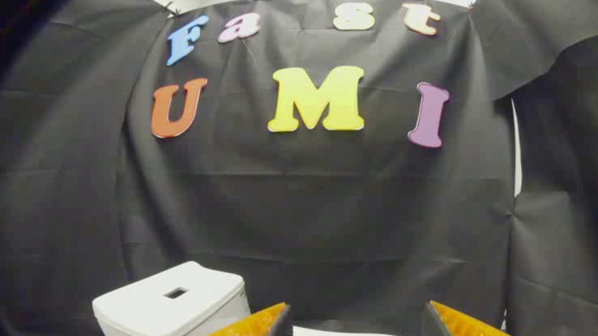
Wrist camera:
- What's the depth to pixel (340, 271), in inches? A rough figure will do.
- Pixel (340, 271) sits about 41in away.
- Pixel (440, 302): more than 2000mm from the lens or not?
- no
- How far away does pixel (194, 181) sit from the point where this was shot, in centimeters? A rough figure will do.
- The depth is 115cm.
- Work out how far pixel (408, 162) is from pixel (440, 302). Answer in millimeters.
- Straight line: 753mm.
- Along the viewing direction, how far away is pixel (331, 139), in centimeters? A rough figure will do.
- Depth: 104cm.
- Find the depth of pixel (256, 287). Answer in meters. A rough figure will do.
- About 1.10m.
